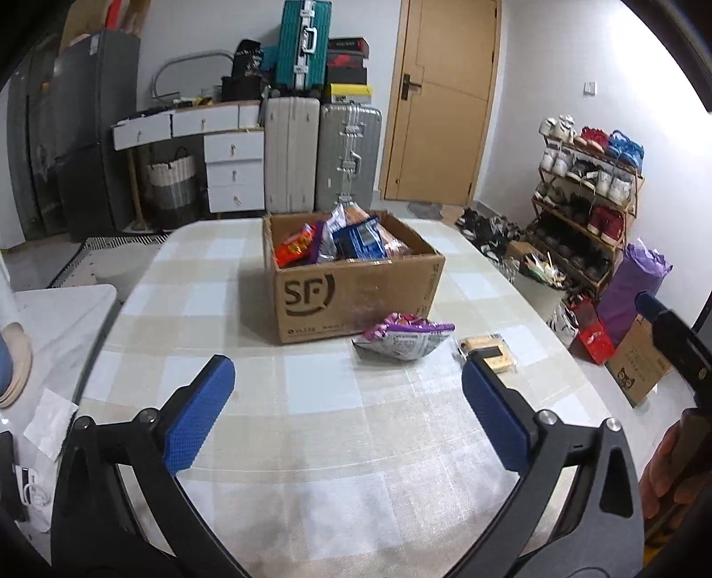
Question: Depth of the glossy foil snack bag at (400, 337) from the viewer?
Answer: Approx. 0.291 metres.

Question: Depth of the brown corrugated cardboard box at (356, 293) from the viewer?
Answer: Approx. 0.301 metres.

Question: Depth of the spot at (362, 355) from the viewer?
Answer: Approx. 0.326 metres.

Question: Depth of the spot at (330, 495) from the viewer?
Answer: Approx. 0.187 metres.

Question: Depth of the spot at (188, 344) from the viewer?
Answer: Approx. 0.304 metres.

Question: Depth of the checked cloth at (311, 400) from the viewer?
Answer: Approx. 0.270 metres.

